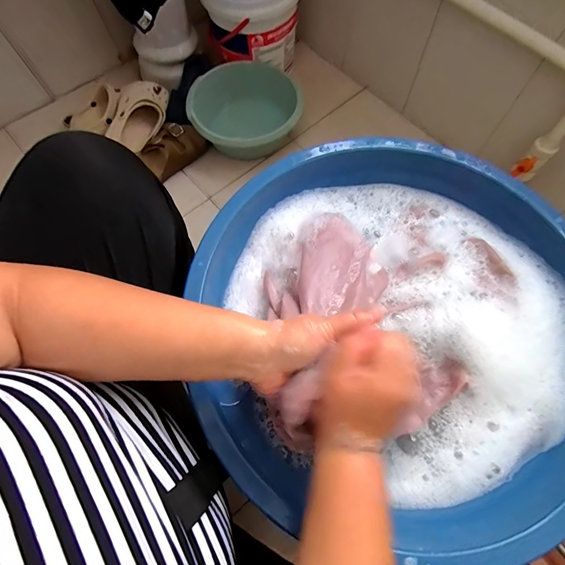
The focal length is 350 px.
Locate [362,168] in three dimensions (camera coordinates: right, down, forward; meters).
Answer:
(0.116, -0.164, 0.505)

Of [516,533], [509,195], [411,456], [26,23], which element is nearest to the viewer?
[516,533]

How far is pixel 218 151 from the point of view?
95.8 centimetres

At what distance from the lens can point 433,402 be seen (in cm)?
42.7

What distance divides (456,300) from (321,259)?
0.604 feet

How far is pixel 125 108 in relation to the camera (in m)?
0.896

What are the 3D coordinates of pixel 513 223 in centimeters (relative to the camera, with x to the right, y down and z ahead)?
(31.8, -8.0, 48.1)

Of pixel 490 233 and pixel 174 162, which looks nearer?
pixel 490 233

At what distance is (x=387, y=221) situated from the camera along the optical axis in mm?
508

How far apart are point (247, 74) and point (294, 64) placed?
18.3 centimetres

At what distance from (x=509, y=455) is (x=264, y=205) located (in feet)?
1.386

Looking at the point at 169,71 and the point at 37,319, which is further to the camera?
the point at 169,71

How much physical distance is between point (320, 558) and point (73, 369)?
227 millimetres

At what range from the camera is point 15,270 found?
0.905 ft

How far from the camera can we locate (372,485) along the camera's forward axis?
0.256 metres

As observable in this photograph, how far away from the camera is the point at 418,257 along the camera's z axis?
47.4cm

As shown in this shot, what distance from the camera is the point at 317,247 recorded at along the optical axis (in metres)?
0.457

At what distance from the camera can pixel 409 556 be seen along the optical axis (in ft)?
1.028

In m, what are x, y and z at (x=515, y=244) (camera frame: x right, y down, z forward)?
(0.320, -0.052, 0.482)

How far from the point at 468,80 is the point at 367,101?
11.21 inches

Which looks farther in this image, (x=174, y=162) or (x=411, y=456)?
(x=174, y=162)

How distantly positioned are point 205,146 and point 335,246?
653mm

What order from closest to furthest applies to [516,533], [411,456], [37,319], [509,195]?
[37,319] → [516,533] → [411,456] → [509,195]
